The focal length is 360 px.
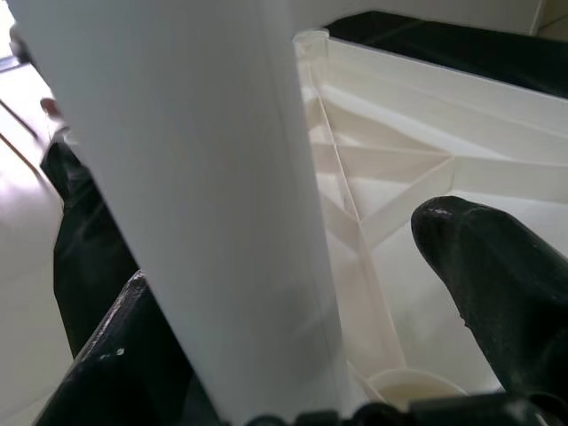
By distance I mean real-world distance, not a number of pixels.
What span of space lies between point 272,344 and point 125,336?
0.026 m

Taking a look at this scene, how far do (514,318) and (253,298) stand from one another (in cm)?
4.6

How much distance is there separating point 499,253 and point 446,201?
26 millimetres

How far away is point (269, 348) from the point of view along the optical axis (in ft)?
0.221

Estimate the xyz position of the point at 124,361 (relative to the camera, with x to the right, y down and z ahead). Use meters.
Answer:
(-0.027, 0.026, 0.060)

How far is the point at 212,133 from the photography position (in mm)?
56

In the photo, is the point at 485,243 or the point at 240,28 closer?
the point at 240,28

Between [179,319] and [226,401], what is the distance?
21 millimetres

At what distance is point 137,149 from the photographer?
5.2 cm

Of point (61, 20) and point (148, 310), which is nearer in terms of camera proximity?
point (61, 20)

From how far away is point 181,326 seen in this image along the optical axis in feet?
0.205

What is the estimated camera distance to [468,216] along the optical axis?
0.265ft

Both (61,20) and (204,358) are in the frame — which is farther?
(204,358)

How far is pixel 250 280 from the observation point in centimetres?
6.1

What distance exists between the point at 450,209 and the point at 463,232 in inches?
0.41

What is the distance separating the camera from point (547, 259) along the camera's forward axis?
64 mm

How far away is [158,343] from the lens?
65mm

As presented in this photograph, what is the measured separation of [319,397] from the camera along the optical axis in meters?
0.078

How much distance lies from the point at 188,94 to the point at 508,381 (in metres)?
0.075

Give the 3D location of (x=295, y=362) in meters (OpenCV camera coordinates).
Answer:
(0.002, 0.031, 0.072)

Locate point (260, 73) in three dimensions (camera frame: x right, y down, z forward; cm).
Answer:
(-0.4, -2.2, 5.7)
